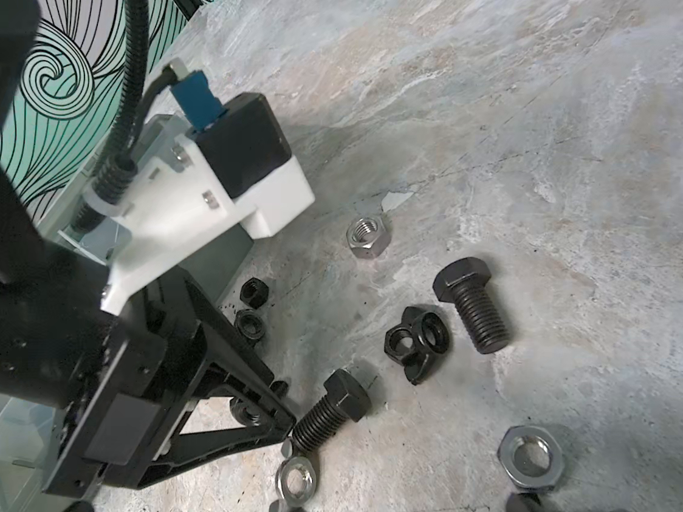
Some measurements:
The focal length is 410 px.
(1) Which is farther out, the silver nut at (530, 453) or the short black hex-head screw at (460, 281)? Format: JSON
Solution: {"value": "short black hex-head screw"}
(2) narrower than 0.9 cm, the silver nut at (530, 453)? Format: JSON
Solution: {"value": false}
